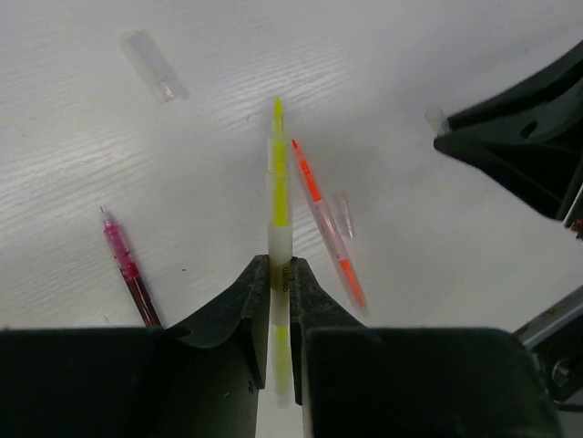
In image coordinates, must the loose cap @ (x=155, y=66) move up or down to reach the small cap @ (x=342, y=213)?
Down.
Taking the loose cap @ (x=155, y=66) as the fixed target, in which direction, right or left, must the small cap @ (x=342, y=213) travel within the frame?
Left.
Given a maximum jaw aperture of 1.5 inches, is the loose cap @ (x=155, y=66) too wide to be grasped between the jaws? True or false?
False.
